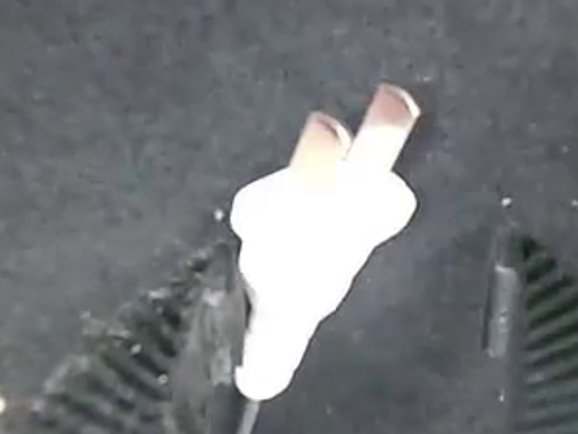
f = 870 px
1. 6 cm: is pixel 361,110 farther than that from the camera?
yes
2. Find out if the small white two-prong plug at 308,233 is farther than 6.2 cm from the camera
yes
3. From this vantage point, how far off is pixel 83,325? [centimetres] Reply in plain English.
I'd estimate 12.9 cm.
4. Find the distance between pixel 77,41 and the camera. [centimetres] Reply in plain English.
11.0 cm, roughly.
